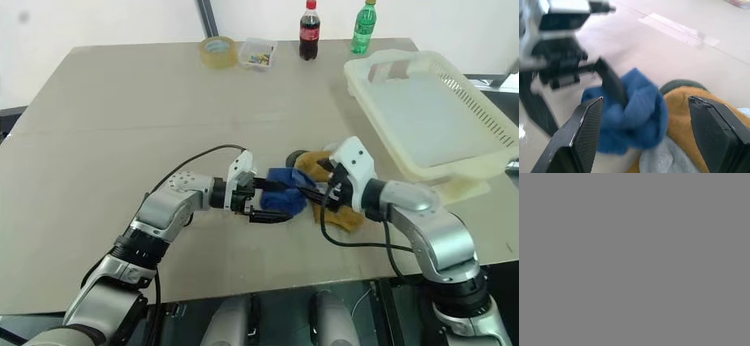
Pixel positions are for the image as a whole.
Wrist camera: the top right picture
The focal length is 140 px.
In camera coordinates, the blue sock at (638, 115) has a depth of 127 mm.
Of the point at (537, 15) and the point at (614, 28), the one in front from the camera's view is the point at (537, 15).
Between the point at (633, 133) and the point at (617, 54), the one lying at greater depth is the point at (617, 54).
The distance from the camera to the point at (534, 32) is 136 mm.
Between the point at (557, 52) and the point at (580, 140), the more distant from the lens is the point at (557, 52).
The 3D distance between the point at (580, 140) and the blue sock at (638, 115) comes to 70 mm.
The actual distance between the point at (617, 54) and the point at (557, 52) is close to 140 mm.
